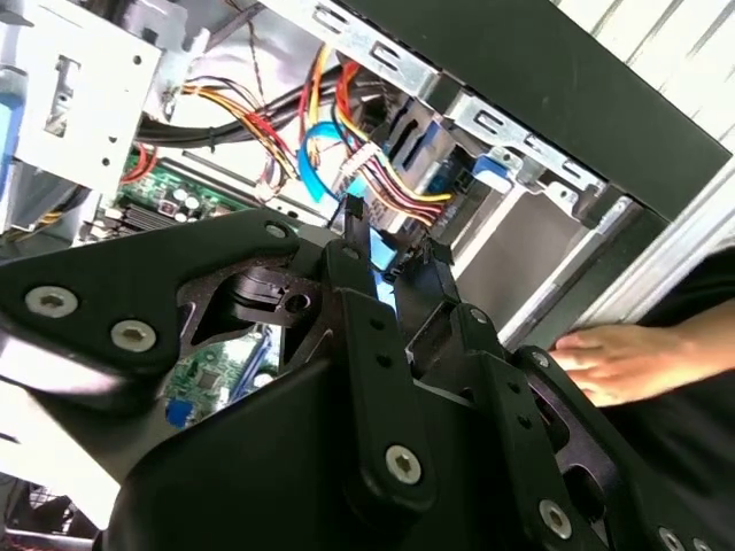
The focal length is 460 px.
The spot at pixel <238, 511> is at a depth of 5.6 centimeters.
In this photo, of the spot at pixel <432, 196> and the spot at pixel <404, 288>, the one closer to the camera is the spot at pixel <404, 288>.
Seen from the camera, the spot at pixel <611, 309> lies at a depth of 48.2 centimeters.
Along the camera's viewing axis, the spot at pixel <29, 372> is 6.1 centimeters out.
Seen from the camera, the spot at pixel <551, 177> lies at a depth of 20.7 centimeters.
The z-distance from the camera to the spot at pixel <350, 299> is 9.4 centimeters.
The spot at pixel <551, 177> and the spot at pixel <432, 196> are 5.7 centimeters apart.
